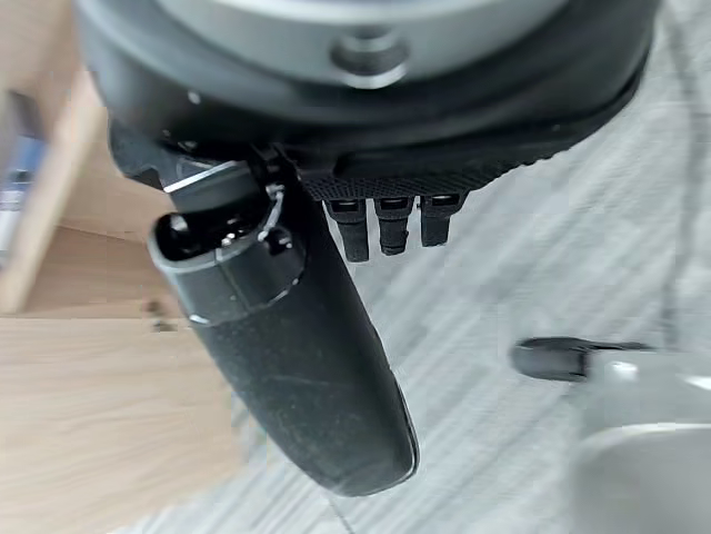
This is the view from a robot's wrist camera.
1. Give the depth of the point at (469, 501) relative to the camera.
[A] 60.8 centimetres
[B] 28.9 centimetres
[A] 60.8 centimetres
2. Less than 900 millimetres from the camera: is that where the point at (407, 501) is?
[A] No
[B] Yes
[B] Yes
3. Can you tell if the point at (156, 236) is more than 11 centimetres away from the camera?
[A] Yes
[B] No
[B] No
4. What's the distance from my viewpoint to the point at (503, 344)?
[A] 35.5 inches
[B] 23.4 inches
[B] 23.4 inches
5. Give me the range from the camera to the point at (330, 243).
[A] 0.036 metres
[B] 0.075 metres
[B] 0.075 metres
